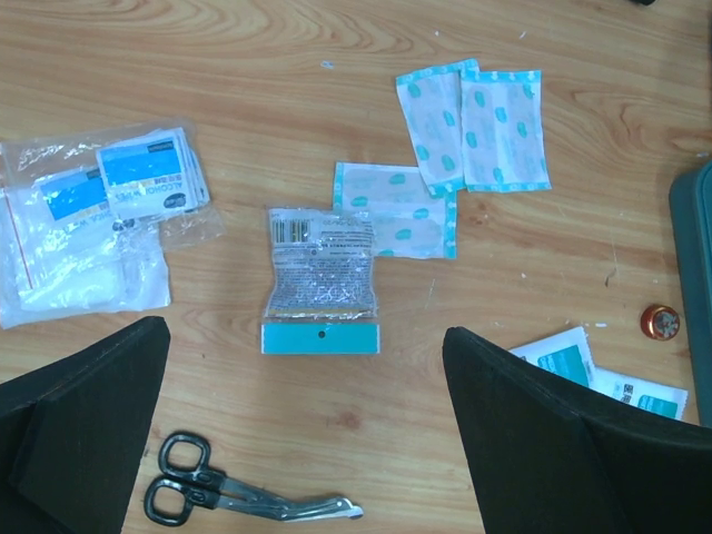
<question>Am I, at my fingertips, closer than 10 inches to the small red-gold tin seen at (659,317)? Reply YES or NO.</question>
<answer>NO</answer>
